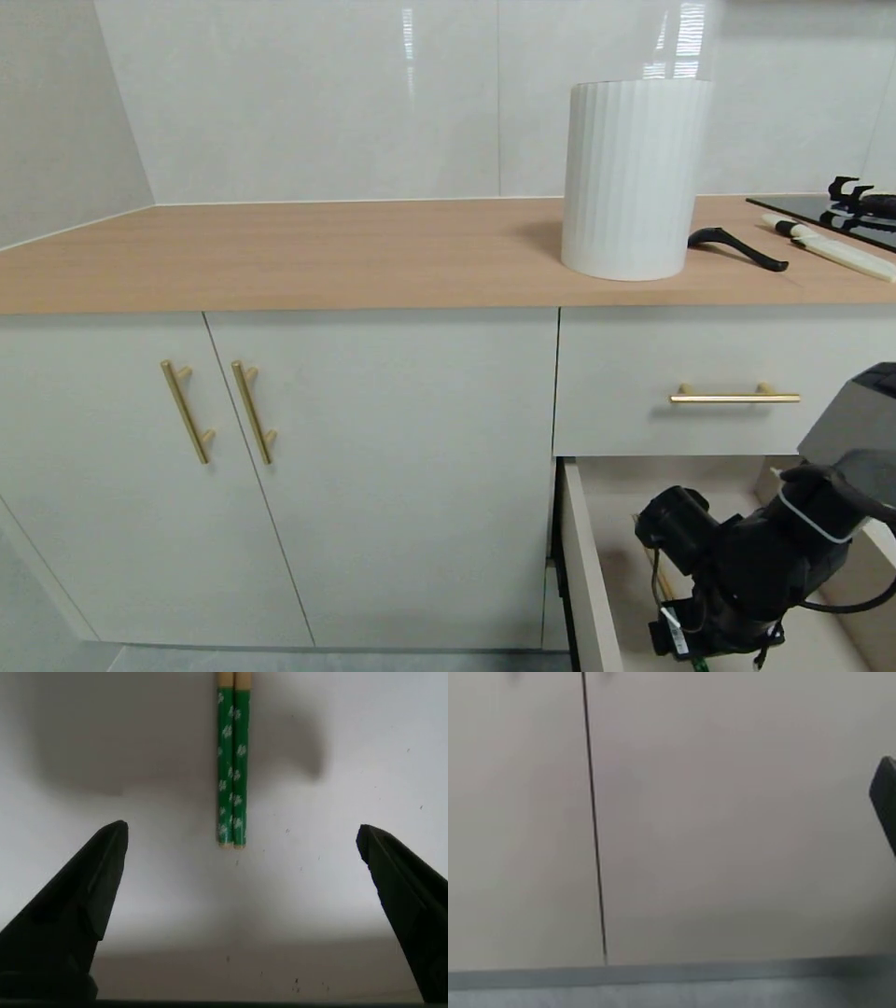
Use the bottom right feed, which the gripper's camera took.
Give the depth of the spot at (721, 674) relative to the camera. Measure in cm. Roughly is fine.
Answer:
Around 50 cm
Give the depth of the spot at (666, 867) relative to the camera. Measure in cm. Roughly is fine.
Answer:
Around 65 cm
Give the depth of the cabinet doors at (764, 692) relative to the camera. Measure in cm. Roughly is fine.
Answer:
Around 52 cm
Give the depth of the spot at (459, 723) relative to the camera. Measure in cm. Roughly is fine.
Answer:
Around 51 cm
